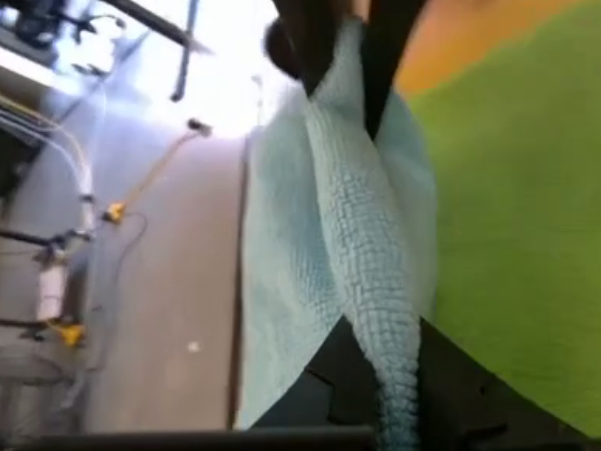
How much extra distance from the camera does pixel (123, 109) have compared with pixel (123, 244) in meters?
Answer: 0.52
